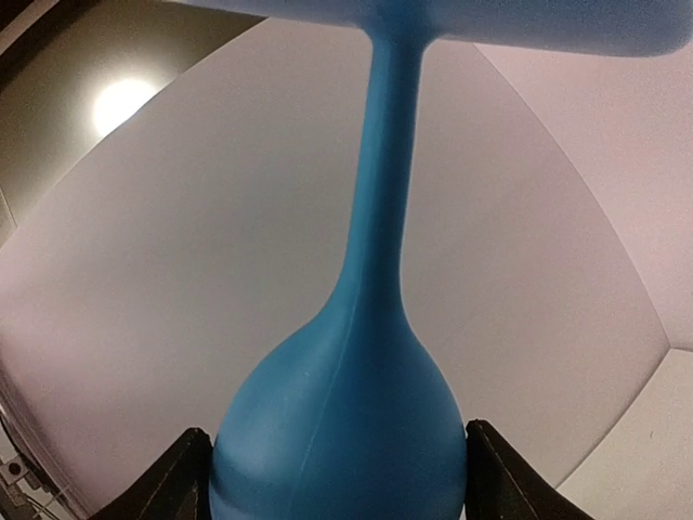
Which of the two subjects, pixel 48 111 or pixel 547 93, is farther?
pixel 48 111

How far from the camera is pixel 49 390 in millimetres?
473

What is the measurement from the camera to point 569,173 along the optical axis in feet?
1.82

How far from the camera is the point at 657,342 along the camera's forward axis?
1.792 feet

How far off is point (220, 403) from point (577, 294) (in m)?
0.59

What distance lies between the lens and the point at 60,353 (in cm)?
48.0

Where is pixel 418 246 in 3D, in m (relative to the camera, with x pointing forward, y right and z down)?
(0.527, 0.114, -0.020)

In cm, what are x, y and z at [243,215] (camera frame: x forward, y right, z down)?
(51.4, -13.6, -6.5)

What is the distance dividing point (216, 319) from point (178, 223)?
14.9 centimetres

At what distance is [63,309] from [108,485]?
30.9 centimetres

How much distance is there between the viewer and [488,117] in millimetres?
551

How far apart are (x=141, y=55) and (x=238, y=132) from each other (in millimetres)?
698

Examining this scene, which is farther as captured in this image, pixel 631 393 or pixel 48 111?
pixel 48 111

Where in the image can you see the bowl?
(341, 423)

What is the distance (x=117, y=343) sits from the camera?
1.603ft

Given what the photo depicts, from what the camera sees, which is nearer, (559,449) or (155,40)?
(559,449)

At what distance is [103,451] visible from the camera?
473 mm

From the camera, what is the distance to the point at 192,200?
0.51 meters
